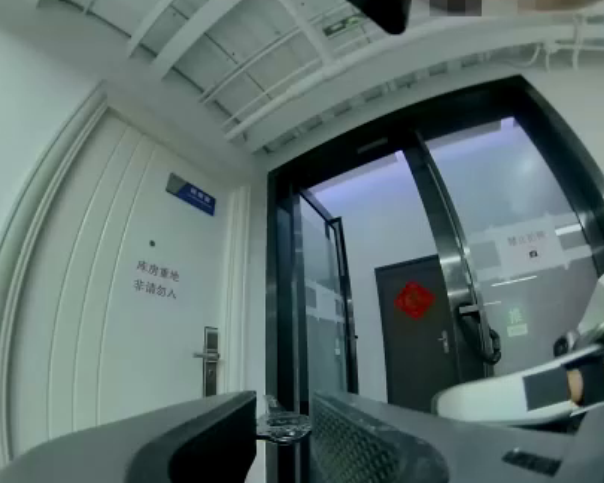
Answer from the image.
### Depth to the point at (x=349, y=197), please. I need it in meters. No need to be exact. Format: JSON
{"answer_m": 4.56}

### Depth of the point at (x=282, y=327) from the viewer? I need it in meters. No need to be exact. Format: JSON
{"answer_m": 1.18}

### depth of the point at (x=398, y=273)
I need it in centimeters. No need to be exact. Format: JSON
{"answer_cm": 364}

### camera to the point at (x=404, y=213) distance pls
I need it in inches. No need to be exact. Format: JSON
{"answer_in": 155}

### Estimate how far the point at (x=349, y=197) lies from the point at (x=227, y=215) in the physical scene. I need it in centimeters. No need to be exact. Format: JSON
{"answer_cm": 367}

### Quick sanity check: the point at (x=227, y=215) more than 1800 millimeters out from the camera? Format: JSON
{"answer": false}

